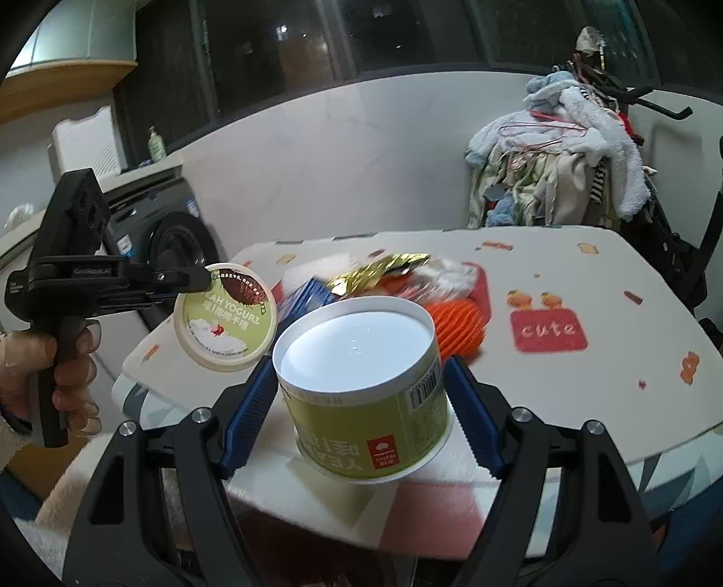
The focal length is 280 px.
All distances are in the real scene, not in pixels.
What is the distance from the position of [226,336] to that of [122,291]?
107 mm

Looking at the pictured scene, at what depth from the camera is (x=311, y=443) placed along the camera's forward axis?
0.101m

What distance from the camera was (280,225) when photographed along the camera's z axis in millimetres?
1307

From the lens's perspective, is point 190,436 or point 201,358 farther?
point 201,358

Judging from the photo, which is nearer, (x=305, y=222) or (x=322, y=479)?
(x=322, y=479)

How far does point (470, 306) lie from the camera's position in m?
0.266

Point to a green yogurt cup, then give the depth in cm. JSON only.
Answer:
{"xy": [362, 384], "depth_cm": 8.7}

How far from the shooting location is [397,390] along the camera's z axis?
0.088 meters

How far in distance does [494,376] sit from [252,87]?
157.9 centimetres

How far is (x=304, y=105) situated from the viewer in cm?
100.6

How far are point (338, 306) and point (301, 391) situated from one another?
0.178 ft

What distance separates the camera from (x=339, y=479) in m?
0.100

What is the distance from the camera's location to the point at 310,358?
0.356ft

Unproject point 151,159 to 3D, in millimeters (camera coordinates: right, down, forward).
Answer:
(-1183, -730, 1102)

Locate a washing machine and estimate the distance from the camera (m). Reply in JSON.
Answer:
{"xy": [167, 230], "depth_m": 0.976}

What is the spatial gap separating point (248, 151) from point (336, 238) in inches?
32.13

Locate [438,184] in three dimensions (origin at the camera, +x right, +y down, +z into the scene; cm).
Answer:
(34.7, -47.8, 117.4)

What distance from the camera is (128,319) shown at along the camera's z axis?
31.18 inches

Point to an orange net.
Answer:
(457, 323)

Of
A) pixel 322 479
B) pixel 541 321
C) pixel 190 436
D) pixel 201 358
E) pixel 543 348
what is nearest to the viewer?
pixel 190 436
